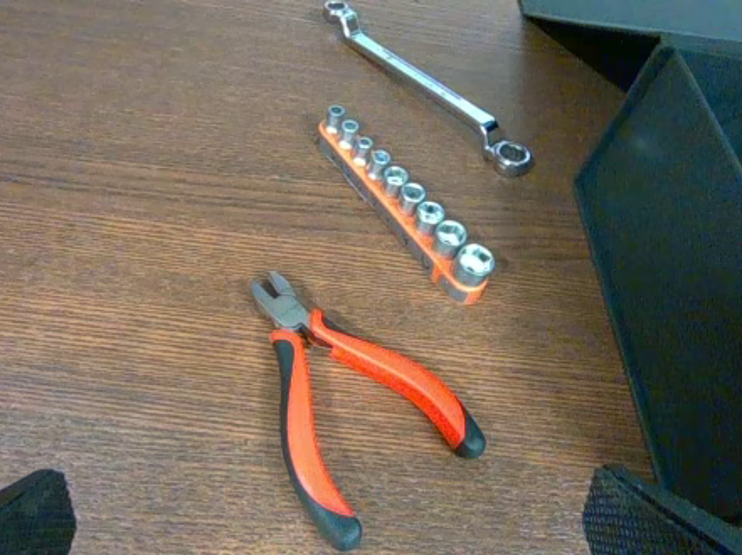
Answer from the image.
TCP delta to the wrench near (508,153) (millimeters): 94 right, 16 up, 226 forward
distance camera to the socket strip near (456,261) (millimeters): 231
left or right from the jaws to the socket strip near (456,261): right
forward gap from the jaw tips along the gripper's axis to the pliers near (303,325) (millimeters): 119
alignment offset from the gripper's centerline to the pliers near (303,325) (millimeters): 11 left, 30 down
